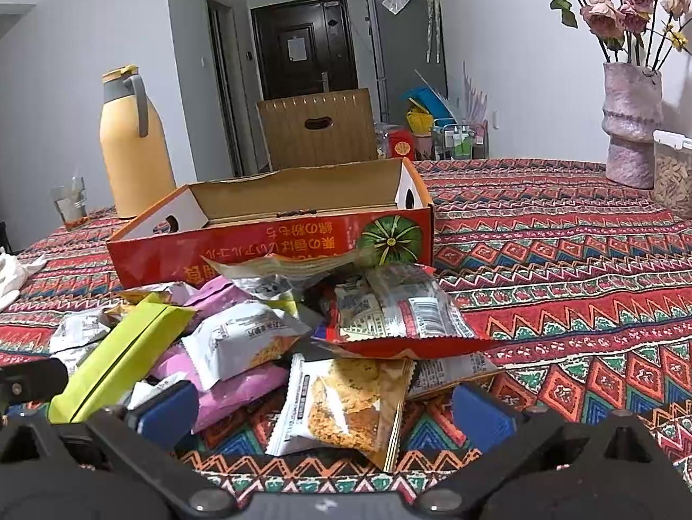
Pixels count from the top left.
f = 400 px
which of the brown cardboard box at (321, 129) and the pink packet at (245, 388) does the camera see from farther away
That's the brown cardboard box.
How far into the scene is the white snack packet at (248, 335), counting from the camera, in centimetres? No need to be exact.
That's 23 centimetres.
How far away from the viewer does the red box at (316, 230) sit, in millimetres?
338 millimetres.
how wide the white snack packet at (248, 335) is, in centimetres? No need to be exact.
I'd estimate 4 centimetres.
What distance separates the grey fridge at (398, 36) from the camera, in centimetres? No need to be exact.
Depth: 259 centimetres.
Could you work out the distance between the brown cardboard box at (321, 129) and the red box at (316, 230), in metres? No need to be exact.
It comes to 1.06 metres.
